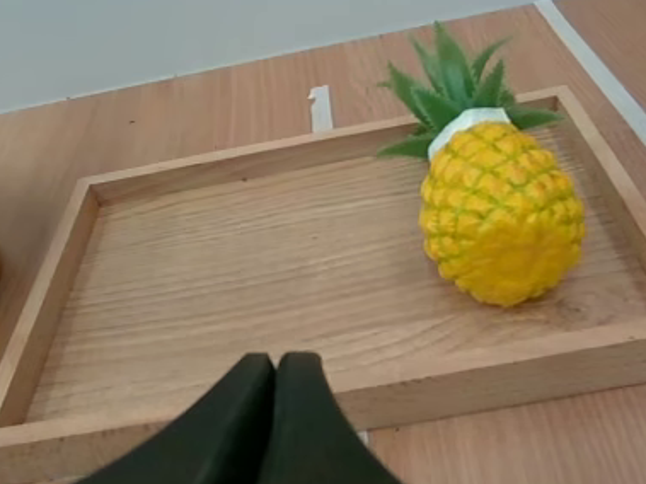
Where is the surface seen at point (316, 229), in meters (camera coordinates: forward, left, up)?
(0.309, 0.003, 0.006)

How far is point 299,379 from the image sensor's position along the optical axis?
106mm

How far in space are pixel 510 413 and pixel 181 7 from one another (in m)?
0.35

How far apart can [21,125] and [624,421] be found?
432mm

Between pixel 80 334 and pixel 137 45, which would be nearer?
pixel 80 334

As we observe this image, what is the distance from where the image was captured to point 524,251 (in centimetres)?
22.1

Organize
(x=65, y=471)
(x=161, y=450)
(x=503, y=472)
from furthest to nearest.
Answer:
(x=65, y=471)
(x=503, y=472)
(x=161, y=450)

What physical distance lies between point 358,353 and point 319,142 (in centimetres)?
12.7

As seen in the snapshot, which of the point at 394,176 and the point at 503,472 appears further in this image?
the point at 394,176

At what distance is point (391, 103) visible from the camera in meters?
0.39

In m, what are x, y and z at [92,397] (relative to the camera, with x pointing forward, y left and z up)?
(0.264, 0.089, -0.060)

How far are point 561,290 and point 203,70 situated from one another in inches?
12.69

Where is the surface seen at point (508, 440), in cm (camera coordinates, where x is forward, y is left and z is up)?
(22.1, -6.2, -6.6)

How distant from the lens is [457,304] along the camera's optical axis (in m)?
0.26

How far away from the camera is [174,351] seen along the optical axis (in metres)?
0.27

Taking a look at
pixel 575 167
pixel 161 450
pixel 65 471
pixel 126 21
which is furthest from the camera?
pixel 126 21

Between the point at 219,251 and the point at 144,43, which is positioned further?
the point at 144,43

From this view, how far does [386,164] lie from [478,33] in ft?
0.53

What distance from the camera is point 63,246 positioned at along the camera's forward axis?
0.32m

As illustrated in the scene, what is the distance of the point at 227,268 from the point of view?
30.2cm

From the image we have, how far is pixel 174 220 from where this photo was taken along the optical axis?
1.103 ft

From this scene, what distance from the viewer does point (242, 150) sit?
345 mm
